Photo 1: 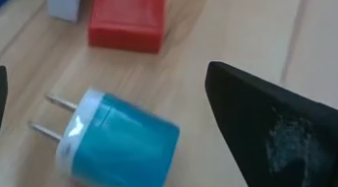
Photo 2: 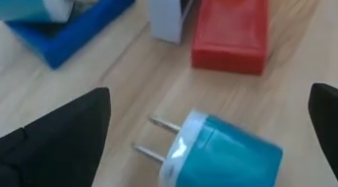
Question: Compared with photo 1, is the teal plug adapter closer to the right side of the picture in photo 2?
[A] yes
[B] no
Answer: [A] yes

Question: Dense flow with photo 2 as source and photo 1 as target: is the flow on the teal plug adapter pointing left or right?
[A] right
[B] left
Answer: [B] left

